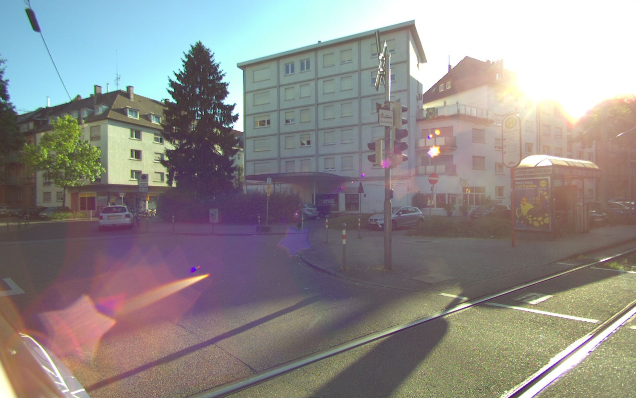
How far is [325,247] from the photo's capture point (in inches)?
449

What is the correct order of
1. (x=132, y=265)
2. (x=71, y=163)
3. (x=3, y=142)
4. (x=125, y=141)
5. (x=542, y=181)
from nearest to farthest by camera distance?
(x=132, y=265), (x=542, y=181), (x=3, y=142), (x=71, y=163), (x=125, y=141)

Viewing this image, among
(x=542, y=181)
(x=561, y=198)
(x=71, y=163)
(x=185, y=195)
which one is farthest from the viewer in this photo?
(x=71, y=163)

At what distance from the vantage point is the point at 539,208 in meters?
11.4

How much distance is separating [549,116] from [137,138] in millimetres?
56862

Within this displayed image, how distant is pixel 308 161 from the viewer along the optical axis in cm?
3881

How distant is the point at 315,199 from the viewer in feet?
111

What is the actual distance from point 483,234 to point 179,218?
2097 centimetres

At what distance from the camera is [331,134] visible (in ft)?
123

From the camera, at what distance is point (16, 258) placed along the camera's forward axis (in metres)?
11.9

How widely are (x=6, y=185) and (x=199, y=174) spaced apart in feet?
165

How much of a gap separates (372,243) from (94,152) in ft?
145

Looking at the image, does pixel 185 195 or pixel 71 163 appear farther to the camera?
pixel 71 163

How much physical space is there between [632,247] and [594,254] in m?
2.18

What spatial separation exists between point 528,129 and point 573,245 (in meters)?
39.9

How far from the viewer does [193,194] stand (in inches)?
1008

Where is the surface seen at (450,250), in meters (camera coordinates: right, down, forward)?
(4.05, 1.51, 9.76)

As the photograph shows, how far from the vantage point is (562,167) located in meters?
11.5

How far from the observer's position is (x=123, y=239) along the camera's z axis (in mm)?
18207

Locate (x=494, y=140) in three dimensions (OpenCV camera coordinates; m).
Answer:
(21.17, -6.57, 38.65)

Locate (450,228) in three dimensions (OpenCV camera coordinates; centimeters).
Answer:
(591, 127, 1425)

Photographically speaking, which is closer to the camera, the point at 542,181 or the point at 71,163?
the point at 542,181

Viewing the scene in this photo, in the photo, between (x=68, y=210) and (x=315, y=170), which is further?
(x=68, y=210)
